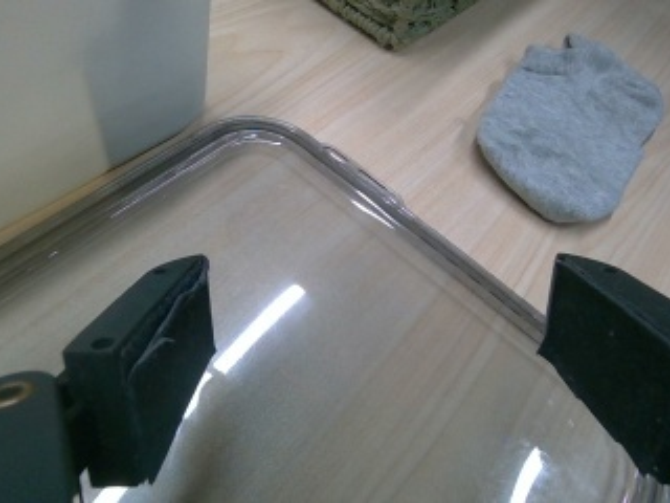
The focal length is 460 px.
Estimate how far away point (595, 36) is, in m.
0.293
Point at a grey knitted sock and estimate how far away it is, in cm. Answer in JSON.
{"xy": [570, 120], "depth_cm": 23.2}
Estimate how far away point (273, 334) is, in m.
0.145
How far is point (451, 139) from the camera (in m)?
0.212
